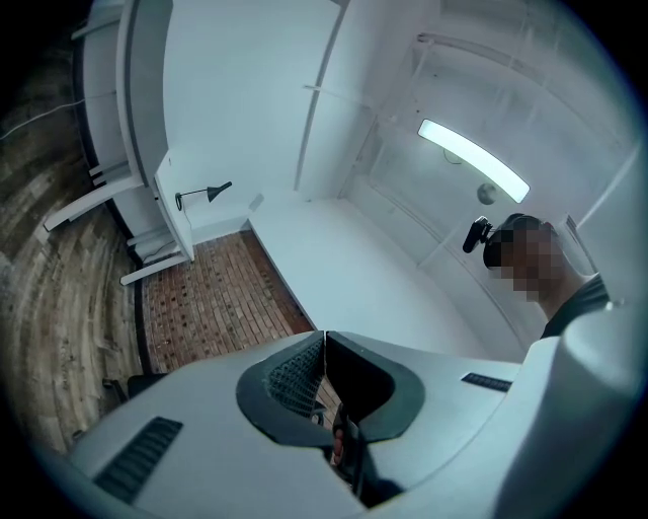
Judging from the image, how far is the black desk lamp at <210, 191> from point <374, 231>?
[A] 1.90 m
[B] 2.79 m

[A]

What is the true 3D distance from point <335, 181> to point <411, 154>?
[A] 1.08 m
[B] 1.71 m

[A]

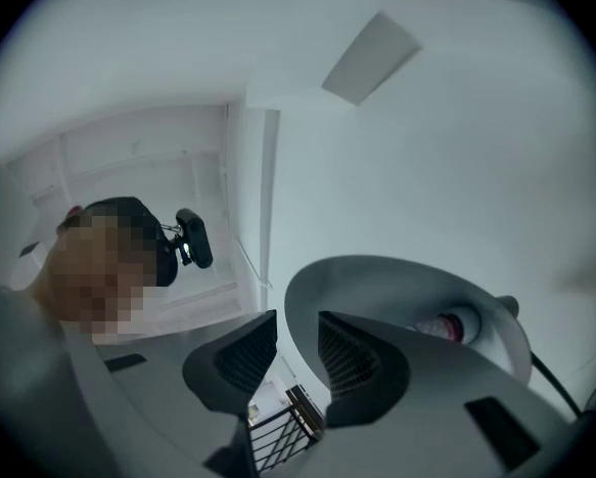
Judging from the image, how far is point <172, 317> from point <288, 183>?
[A] 3.58 m
[B] 1.83 m

[A]

What is the true 3D distance from point <173, 187> to point <356, 188>?
[A] 1.11 m
[B] 1.70 m

[B]

